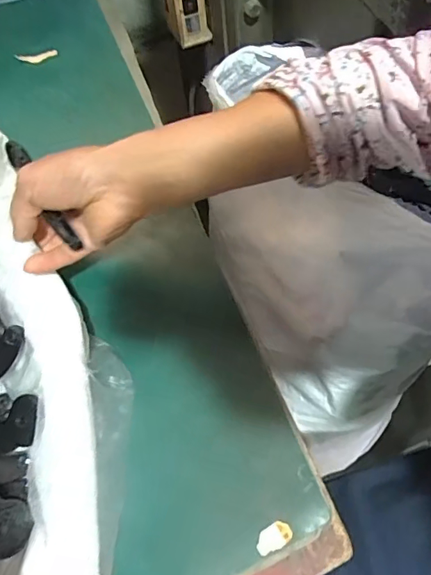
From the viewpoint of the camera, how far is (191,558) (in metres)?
0.357

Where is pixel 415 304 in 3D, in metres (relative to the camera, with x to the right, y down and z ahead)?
(0.204, 0.017, 0.458)

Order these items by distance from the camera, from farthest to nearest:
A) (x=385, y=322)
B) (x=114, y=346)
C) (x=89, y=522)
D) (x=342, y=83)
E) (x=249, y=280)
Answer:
(x=249, y=280) > (x=385, y=322) > (x=114, y=346) > (x=89, y=522) > (x=342, y=83)

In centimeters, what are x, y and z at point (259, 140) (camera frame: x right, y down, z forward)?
(3.1, -10.0, 31.2)

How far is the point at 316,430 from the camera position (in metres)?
0.691

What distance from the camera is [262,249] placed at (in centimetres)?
53.2

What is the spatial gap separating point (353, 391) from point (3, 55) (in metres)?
0.554

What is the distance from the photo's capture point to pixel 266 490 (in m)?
0.366

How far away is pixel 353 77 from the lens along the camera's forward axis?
0.291m

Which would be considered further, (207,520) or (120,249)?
(120,249)

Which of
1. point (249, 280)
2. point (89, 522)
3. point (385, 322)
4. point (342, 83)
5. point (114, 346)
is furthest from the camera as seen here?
point (249, 280)

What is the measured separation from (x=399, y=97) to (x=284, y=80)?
7.7 centimetres

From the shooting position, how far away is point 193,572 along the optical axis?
0.354 m

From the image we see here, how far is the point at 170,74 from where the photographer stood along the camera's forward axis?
1.508 meters

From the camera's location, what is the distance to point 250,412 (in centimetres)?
39.0

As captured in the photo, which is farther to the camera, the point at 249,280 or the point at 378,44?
the point at 249,280

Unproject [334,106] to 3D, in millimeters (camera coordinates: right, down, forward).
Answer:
(80, -120, 296)

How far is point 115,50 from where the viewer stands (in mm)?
544

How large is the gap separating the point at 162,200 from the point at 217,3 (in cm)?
36.1

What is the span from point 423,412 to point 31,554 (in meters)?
1.090

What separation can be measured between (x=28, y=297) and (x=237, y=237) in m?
0.261

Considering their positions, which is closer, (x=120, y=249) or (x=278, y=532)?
(x=278, y=532)
